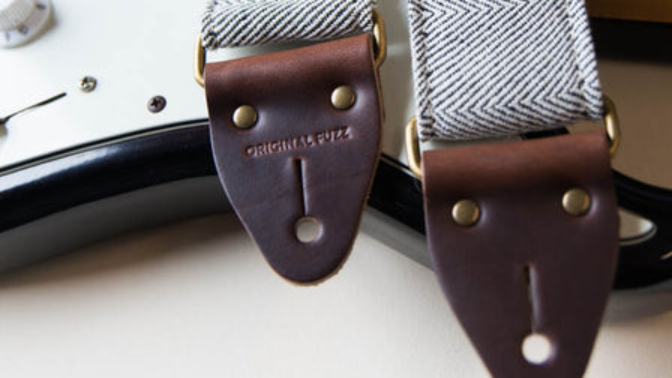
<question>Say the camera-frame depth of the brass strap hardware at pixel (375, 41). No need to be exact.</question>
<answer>around 349 millimetres</answer>
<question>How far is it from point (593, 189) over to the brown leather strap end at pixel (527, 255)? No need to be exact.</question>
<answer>around 26 millimetres</answer>
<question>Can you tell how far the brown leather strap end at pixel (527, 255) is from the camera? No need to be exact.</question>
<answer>around 312 millimetres</answer>
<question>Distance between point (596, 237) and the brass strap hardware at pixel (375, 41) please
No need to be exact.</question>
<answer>around 89 millimetres</answer>
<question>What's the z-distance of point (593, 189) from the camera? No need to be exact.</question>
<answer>around 318 millimetres</answer>
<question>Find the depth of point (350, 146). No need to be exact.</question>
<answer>around 329 millimetres</answer>
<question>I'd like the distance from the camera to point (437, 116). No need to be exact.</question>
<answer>around 330 millimetres</answer>
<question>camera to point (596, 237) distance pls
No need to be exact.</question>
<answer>around 313 millimetres</answer>
